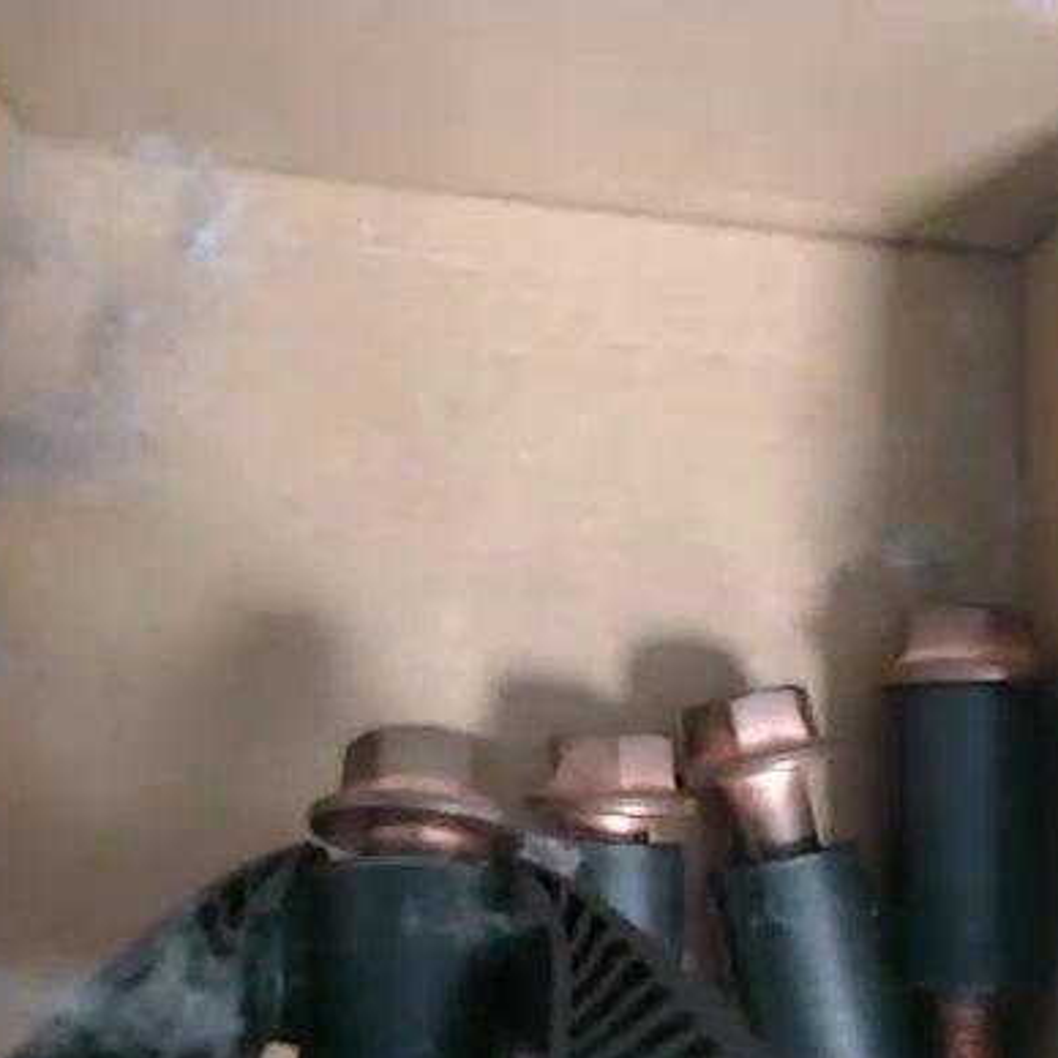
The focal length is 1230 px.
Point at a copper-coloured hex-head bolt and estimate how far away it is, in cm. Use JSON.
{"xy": [418, 783], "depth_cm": 11.3}
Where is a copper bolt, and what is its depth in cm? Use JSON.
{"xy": [751, 743], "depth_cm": 14.4}
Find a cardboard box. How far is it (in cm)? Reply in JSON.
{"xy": [162, 394], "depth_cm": 16.7}
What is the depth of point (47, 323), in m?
0.168
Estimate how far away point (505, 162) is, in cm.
16.5
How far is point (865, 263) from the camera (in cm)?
17.2
